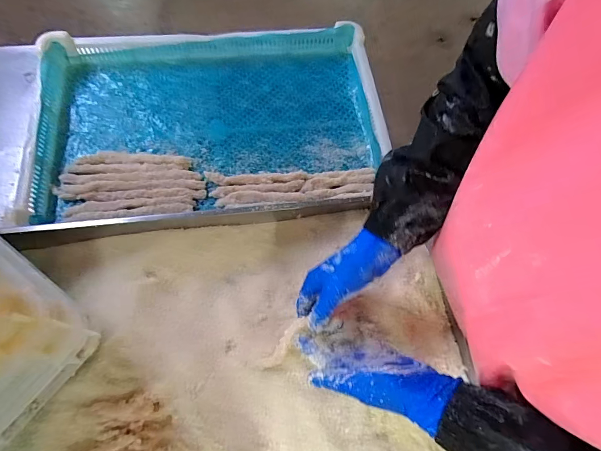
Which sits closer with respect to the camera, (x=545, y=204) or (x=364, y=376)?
(x=545, y=204)

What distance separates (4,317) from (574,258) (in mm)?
423

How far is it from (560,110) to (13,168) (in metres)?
0.761

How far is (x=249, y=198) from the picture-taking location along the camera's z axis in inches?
22.92

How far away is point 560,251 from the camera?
221mm

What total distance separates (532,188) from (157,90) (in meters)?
0.649

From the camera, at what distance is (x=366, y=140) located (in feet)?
2.113

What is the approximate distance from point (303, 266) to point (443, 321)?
0.214 meters

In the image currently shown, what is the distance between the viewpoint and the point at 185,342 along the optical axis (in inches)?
19.45

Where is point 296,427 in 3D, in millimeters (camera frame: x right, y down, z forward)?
(-6, 265, 459)

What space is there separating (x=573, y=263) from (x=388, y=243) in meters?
0.194

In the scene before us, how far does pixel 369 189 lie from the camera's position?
59.3 centimetres

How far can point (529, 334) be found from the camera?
0.809 ft

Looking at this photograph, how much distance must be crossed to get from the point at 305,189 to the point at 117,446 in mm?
438

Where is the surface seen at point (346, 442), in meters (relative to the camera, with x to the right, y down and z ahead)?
(0.060, 0.282, 0.456)

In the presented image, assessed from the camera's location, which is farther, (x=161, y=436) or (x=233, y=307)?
(x=233, y=307)

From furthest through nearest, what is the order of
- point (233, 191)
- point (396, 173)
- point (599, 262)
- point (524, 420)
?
point (233, 191) > point (396, 173) > point (524, 420) > point (599, 262)

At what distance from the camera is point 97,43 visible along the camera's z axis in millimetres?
654

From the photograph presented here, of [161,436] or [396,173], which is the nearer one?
[396,173]

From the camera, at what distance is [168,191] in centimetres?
57.5

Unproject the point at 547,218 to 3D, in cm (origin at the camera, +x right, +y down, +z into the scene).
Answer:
(16.3, -0.5, 23.1)

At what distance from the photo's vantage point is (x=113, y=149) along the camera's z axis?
616 millimetres

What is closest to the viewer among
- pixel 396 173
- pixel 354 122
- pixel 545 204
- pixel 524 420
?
pixel 545 204
